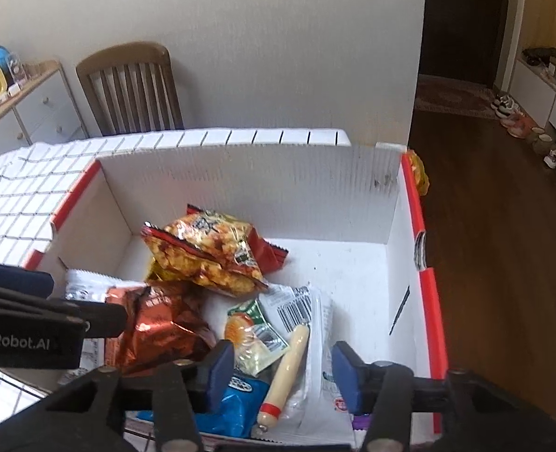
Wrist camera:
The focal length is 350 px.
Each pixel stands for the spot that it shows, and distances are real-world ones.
How far is it from pixel (133, 17) over to pixel (75, 276)? Answer in a sentence.
Answer:
It comes to 109.0 cm.
Distance, pixel (380, 345) to pixel (145, 260)? Tell me briefly.
Answer:
Estimated: 24.3 cm.
Check whether the distance from the camera to pixel (101, 268) exceeds 21 cm.
Answer:
Yes.
Is pixel (75, 276) nearer the camera than pixel (174, 128), or is it the reverse? Answer in a sentence.
Answer:
Pixel (75, 276) is closer to the camera.
what depth is pixel (380, 345) at
Tell me briefly.
Answer:
Depth: 25.9 cm.
please estimate depth for pixel (133, 17)
Tell me briefly.
Answer:
96.0 cm, roughly.
